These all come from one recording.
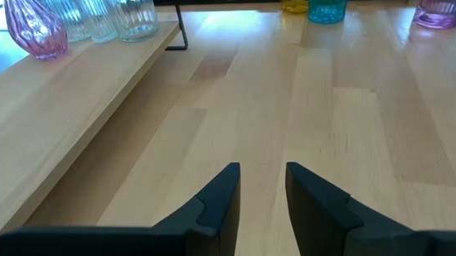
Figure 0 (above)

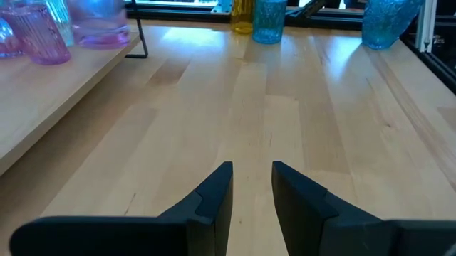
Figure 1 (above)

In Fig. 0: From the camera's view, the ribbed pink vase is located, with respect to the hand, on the left.
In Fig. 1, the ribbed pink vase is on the left.
